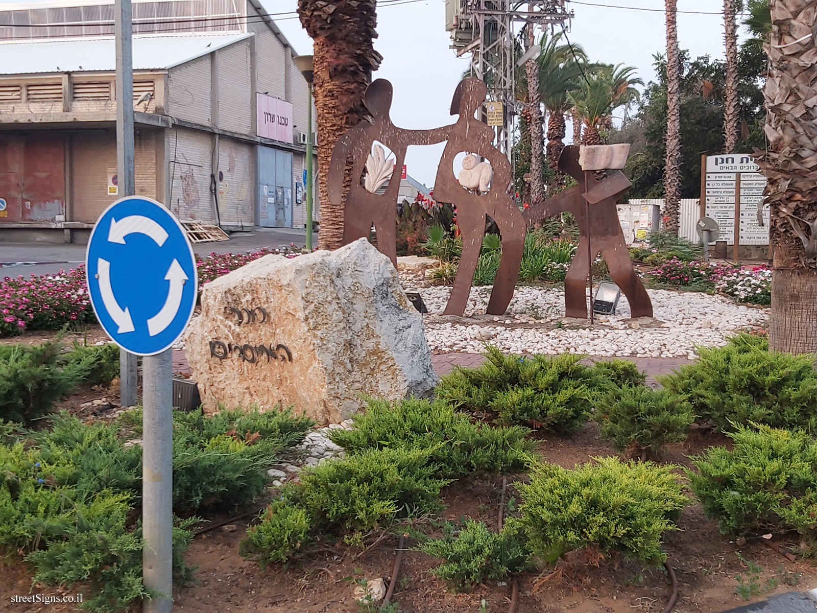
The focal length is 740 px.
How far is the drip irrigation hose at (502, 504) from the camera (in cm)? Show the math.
Endpoints: (504, 477), (499, 532)
Actual span ≈ 26.6 cm
Span in the image = √((504 - 499)² + (532 - 477)²) = 55 px
Depth = focal length · actual span / span in the image = 740 · 26.6 / 55 = 357.9 cm
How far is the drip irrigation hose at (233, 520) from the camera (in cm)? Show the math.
Endpoints: (193, 533), (263, 508)
Actual span ≈ 34.0 cm
Span in the image = √((263 - 193)² + (533 - 508)²) = 74 px
Depth = focal length · actual span / span in the image = 740 · 34.0 / 74 = 340.0 cm
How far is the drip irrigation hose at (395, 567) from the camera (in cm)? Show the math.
Endpoints: (404, 535), (385, 607)
Actual span ≈ 29.8 cm
Span in the image = √((404 - 385)² + (607 - 535)²) = 74 px
Depth = focal length · actual span / span in the image = 740 · 29.8 / 74 = 298.0 cm
